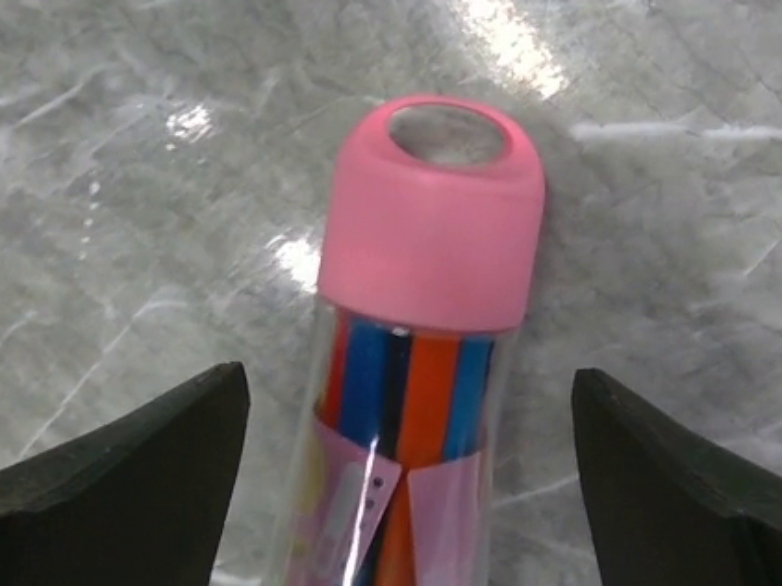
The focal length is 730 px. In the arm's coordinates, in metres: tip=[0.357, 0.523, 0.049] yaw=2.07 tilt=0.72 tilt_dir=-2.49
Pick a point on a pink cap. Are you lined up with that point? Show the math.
Pink cap: pixel (427, 243)
Going straight down, the gripper lands at: (404, 385)
Error right in the image: about 0.007 m
Error up in the image: about 0.030 m
Image right, in the arm's axes = (cos(yaw), sin(yaw)) = (cos(2.07), sin(2.07)) = (-0.479, 0.878)
Image up, in the arm's axes = (-sin(yaw), cos(yaw)) = (-0.878, -0.479)
Move = error right * image right + error up * image up = 0.007 * (-0.479, 0.878) + 0.030 * (-0.878, -0.479) = (-0.030, -0.008) m
Target = tip + move = (0.357, 0.523) + (-0.030, -0.008) = (0.327, 0.515) m
Distance to move = sqrt((-0.030)^2 + (-0.008)^2) = 0.031 m
Lined up (within 0.02 m)? 0.031 >= 0.02, so no
